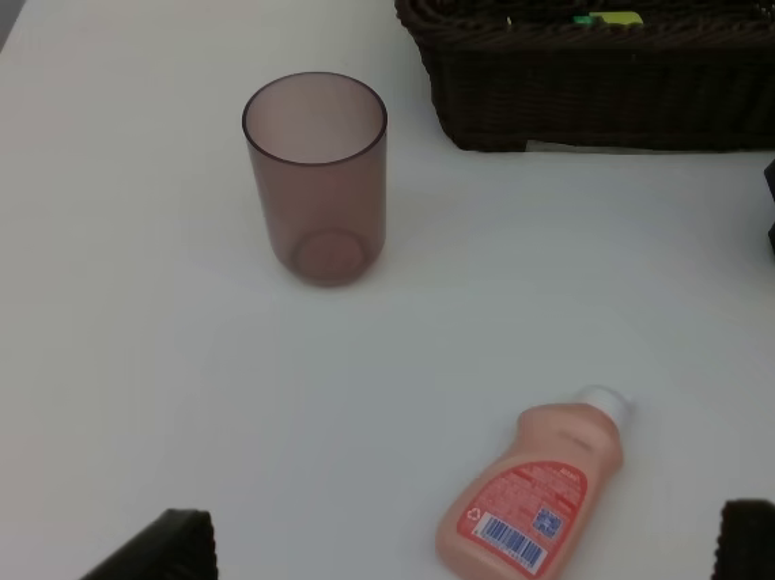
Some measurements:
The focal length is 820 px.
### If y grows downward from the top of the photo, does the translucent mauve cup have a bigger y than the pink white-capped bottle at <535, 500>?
No

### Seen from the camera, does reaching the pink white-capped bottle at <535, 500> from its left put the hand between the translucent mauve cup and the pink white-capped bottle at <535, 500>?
Yes

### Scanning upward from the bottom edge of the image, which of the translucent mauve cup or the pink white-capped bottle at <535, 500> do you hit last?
The translucent mauve cup

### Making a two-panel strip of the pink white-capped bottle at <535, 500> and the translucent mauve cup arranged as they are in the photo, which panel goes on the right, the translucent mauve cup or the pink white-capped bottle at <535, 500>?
The pink white-capped bottle

